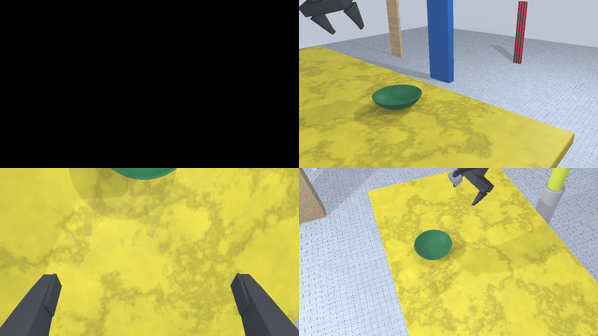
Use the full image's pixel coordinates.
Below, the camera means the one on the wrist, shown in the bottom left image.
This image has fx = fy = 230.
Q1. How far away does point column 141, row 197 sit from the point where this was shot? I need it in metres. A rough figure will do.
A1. 0.32

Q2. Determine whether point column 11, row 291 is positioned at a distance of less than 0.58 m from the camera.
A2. yes

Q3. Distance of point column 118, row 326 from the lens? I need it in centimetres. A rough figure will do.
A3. 38

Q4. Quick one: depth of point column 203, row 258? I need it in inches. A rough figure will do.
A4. 15

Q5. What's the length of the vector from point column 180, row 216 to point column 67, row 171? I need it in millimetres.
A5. 167

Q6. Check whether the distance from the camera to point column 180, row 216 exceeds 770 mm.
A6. no

